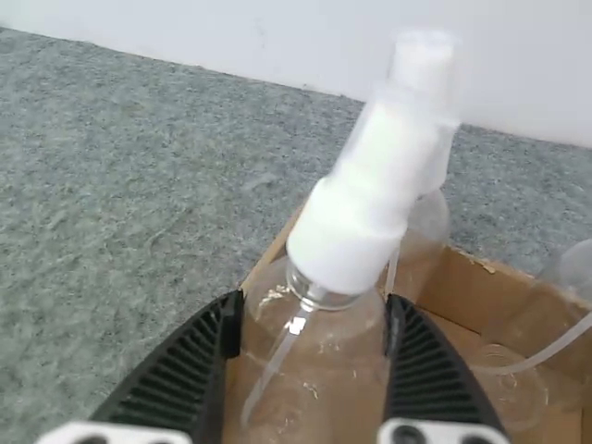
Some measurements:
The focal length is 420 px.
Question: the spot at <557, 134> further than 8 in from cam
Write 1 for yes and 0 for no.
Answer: 1

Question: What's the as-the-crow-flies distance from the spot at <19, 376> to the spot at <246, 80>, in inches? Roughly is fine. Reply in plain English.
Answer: I get 10 in.

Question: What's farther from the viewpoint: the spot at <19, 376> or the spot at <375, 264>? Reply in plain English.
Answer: I'd go with the spot at <19, 376>.

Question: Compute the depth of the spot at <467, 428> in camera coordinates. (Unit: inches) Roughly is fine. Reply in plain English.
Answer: Depth: 3 in.

